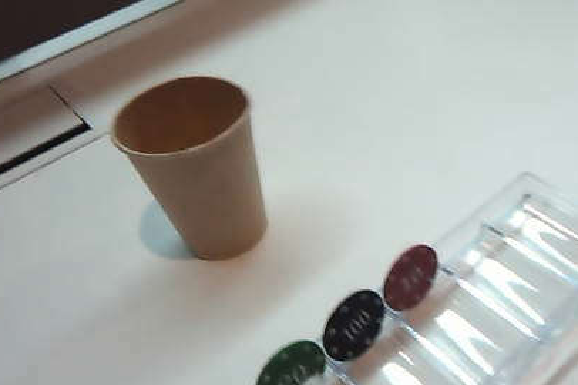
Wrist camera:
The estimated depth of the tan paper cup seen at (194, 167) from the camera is 33.7 cm.
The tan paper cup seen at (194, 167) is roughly 6.6 cm across.
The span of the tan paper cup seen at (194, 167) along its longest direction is 10.9 cm.
